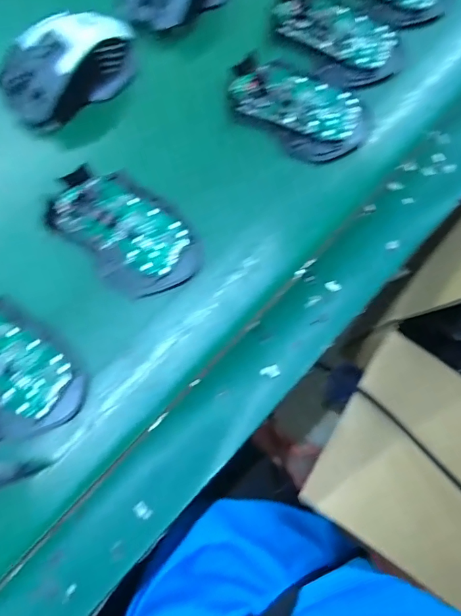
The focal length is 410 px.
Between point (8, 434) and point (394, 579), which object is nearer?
point (8, 434)

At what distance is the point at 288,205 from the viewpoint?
1.023 ft

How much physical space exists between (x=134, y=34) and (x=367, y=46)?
0.193 meters

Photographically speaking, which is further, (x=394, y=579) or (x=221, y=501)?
(x=221, y=501)

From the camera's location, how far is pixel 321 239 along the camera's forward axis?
0.309 m

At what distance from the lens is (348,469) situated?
0.335m

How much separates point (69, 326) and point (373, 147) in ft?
0.869

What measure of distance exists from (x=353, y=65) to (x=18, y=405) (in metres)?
0.362

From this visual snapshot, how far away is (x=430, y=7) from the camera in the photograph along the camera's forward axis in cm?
35.3

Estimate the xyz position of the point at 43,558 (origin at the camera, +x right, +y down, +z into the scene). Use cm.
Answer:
(-11.7, 15.7, 25.9)

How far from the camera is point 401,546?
31.5cm

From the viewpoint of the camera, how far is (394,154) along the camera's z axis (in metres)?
0.323

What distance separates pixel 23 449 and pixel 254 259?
199 millimetres

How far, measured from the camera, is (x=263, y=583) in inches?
12.83

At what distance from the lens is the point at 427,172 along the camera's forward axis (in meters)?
0.323

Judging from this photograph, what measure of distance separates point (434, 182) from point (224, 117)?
6.71 inches

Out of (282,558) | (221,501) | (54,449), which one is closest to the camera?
(54,449)

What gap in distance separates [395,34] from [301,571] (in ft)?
1.462

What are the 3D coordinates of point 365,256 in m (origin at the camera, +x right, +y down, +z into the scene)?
(0.100, -0.038, 0.308)

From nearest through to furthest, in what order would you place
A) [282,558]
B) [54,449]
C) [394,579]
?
[54,449]
[394,579]
[282,558]

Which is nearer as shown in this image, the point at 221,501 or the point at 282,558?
the point at 282,558

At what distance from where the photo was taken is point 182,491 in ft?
0.883

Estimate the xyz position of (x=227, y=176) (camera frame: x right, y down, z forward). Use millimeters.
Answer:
(-2, -99, 312)
